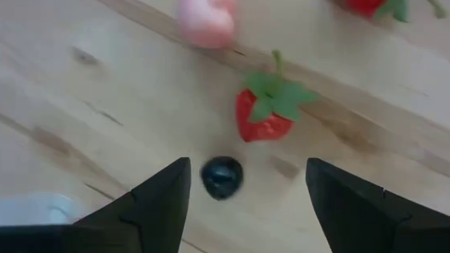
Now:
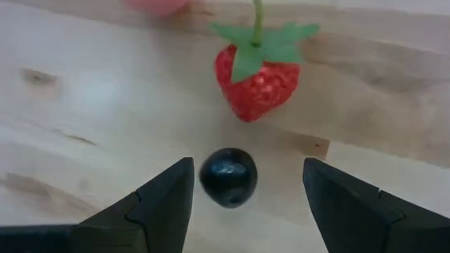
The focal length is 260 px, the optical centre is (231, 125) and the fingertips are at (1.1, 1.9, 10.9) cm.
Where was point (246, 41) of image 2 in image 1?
[263, 91]
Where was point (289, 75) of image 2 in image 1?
[287, 126]
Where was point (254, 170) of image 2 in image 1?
[242, 177]
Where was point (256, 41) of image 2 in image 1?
[271, 94]
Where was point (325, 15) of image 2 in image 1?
[326, 84]
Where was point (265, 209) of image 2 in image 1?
[245, 206]
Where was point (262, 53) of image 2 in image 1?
[273, 105]
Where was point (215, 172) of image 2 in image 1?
[212, 173]
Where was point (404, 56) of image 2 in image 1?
[368, 127]
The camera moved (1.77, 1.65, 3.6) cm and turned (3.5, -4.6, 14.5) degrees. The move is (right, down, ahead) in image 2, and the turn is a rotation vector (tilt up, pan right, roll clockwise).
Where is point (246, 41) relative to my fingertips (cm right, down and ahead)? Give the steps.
Match in image 1: (263, 91)
Lens distortion: small
Without the rotation = (263, 91) rotated by (-3.5, 4.6, -14.5) degrees = (276, 97)
Parallax in y = 97 − 41 = 56 px
Pixels from centre = 97 − 125 = -28 px
Depth = (focal length × move down − pixels from centre × move ahead) / parallax = (260 × 1.65 − (-28) × 3.6) / 56 = (429 − (-100.8)) / 56 = 529.8 / 56 = 9.5 cm
Right of the camera = (x − centre x) × depth / focal length = (246 − 231) × 9.5 / 260 = 0.5 cm
Down from the camera = (y − centre y) × depth / focal length = (41 − 125) × 9.5 / 260 = -3.1 cm
Offset = (right, down, depth) − fingertips = (0.5, -3.1, 9.5) − (1.1, 1.9, 10.9) = (-0.6, -5.0, -1.4) cm
Between the fingers? no
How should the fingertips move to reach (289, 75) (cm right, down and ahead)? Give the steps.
Match in image 1: (287, 126)
Lens distortion: small
Without the rotation = (287, 126) rotated by (-3.5, 4.6, -14.5) degrees = (310, 125)
Parallax in y = 125 − 75 = 50 px
Pixels from centre = 125 − 125 = 0 px
Depth = (focal length × move down − pixels from centre × move ahead) / parallax = (260 × 1.65 − 0 × 3.6) / 50 = (429 − 0) / 50 = 429 / 50 = 8.6 cm
Right of the camera = (x − centre x) × depth / focal length = (289 − 231) × 8.6 / 260 = 1.9 cm
Down from the camera = (y − centre y) × depth / focal length = (75 − 125) × 8.6 / 260 = -1.7 cm
Offset = (right, down, depth) − fingertips = (1.9, -1.7, 8.6) − (1.1, 1.9, 10.9) = (0.8, -3.6, -2.3) cm
Between the fingers? no
